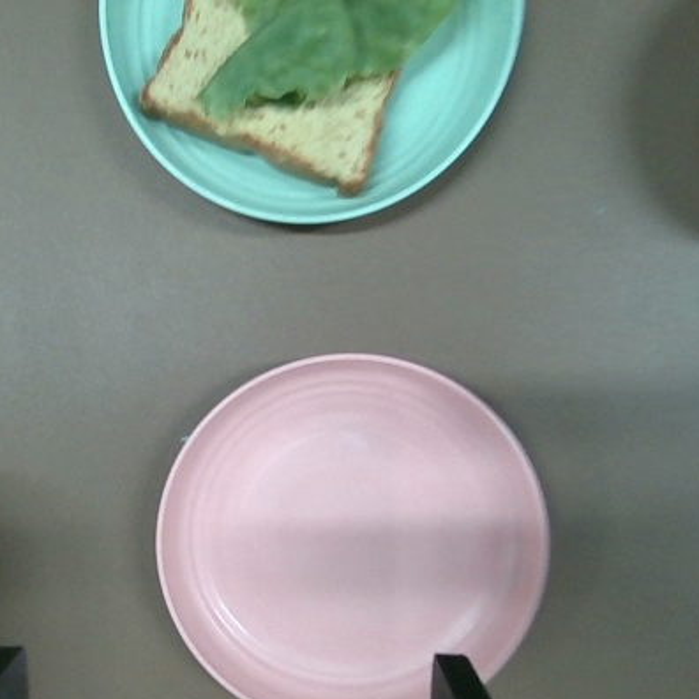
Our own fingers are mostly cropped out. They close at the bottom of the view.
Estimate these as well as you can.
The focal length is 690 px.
Question: Need to know: does aligning with the light blue plate at 450,87 require a leftward move of the jaws?
Answer: no

Question: How far is the pink plate at 352,512 from the fingertips, broken down into sideways, up-down and forward-back? Tell me briefly.
Answer: Estimate: 5.2 centimeters right, 0.0 centimeters up and 20.7 centimeters forward.

Question: Is the light blue plate at 450,87 beyond where the jaws end up after a 8.6 centimeters advance along their pointing direction?
Answer: yes

